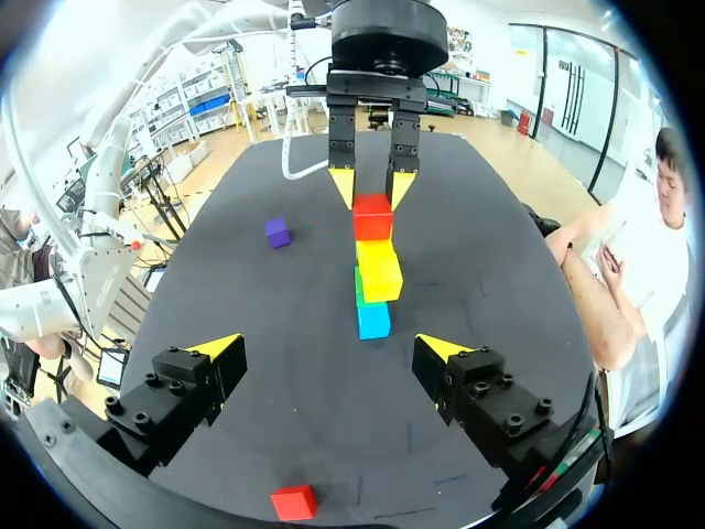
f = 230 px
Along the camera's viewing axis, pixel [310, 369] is 219 millimetres out.
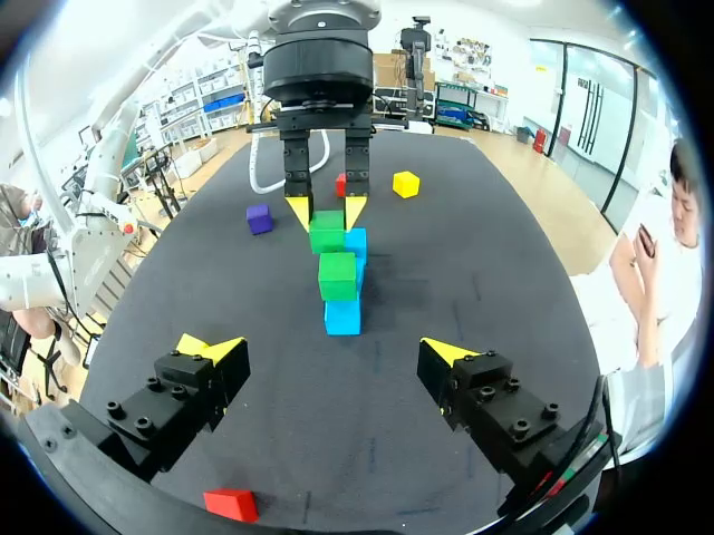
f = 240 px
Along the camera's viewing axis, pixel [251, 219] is 298 millimetres out.
